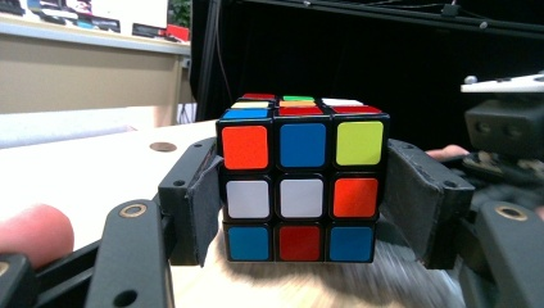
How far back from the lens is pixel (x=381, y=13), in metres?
1.084 m
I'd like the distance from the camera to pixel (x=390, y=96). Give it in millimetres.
1205 mm
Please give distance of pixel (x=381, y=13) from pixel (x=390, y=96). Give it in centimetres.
33.8 cm
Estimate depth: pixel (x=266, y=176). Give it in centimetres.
10.3 cm
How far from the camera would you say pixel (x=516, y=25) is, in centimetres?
89.8 cm
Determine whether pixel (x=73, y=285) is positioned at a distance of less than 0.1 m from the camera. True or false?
True
